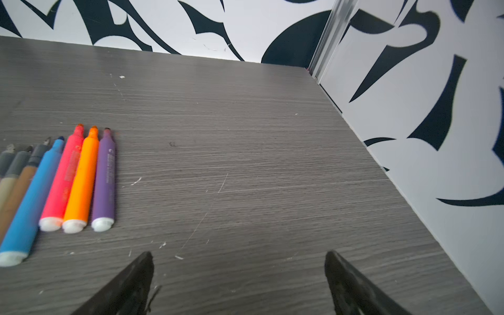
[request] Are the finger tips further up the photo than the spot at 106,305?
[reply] yes
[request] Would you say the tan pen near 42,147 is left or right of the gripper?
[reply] left
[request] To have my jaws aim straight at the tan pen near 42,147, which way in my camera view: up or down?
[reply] up
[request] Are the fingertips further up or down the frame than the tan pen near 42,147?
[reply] down
